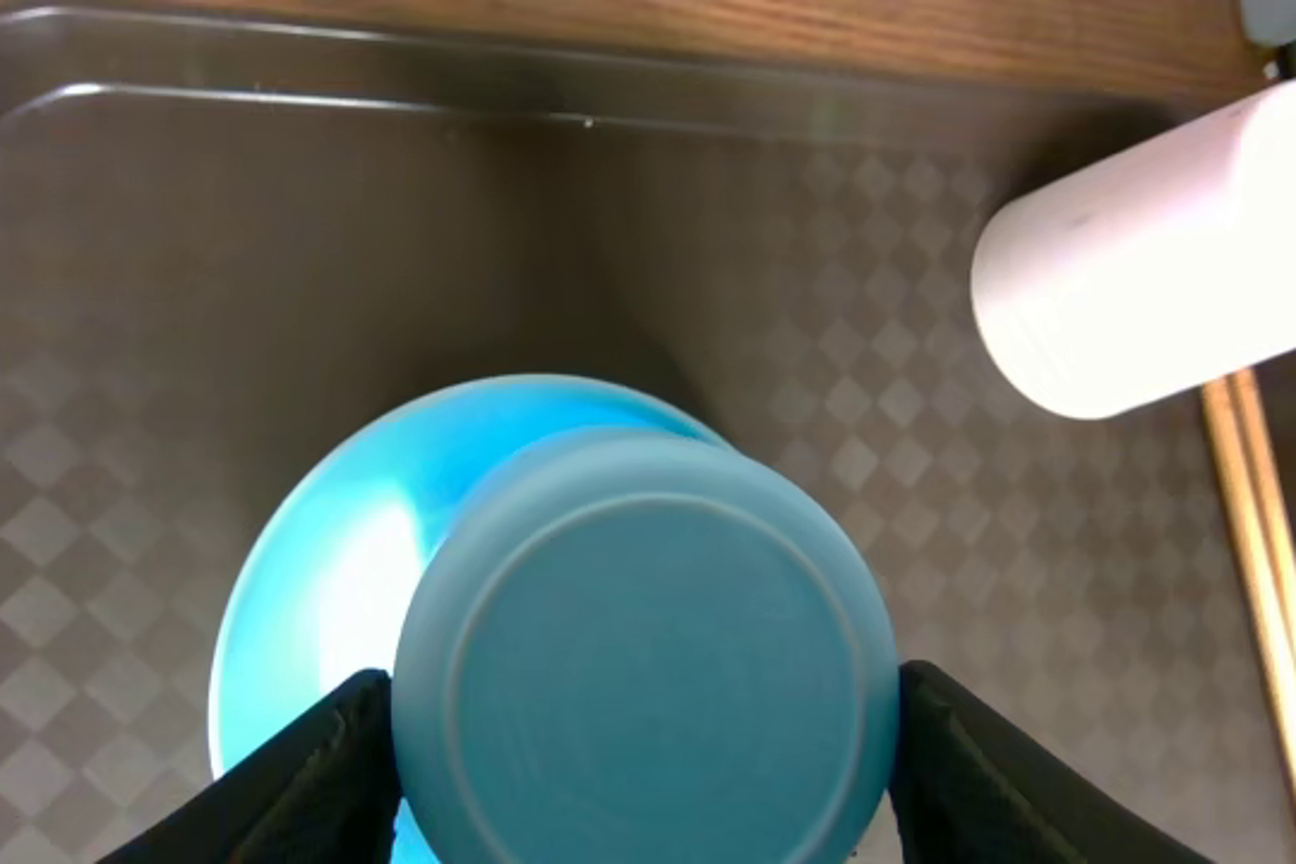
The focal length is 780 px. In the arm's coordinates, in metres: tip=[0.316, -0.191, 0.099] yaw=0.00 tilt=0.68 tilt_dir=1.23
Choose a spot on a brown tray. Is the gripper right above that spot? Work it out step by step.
Brown tray: at (229, 226)
Spot straight below the gripper: (624, 709)
Error right in the image ≈ -0.075 m
Error up in the image ≈ 0.101 m
Image right, in the arm's axes = (cos(yaw), sin(yaw)) = (cos(0.00), sin(0.00)) = (1.000, 0.000)
Image up, in the arm's axes = (-sin(yaw), cos(yaw)) = (0.000, 1.000)
Move = error right × image right + error up × image up = -0.075 × (1.000, 0.000) + 0.101 × (0.000, 1.000) = (-0.075, 0.101) m
Goal = tip + move = (0.316, -0.191) + (-0.075, 0.101) = (0.241, -0.090) m
Distance to move = √((-0.075)² + 0.101²) = 0.126 m
Lined up (within 0.02 m)? 0.126 ≥ 0.02, so no
